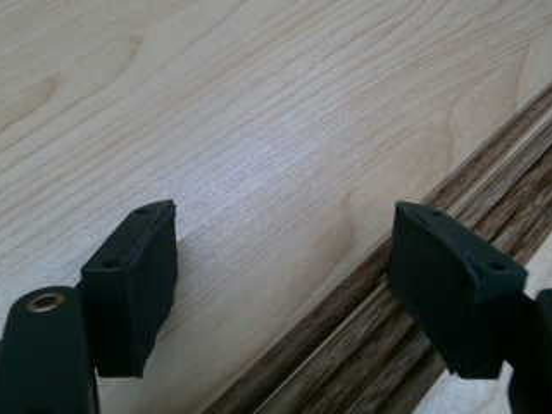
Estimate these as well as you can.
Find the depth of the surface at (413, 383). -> approximately 3.9 inches
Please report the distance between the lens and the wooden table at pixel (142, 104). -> approximately 4.9 inches
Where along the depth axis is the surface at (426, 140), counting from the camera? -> approximately 5.3 inches
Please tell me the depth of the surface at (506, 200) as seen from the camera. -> approximately 4.9 inches
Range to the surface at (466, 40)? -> approximately 6.3 inches
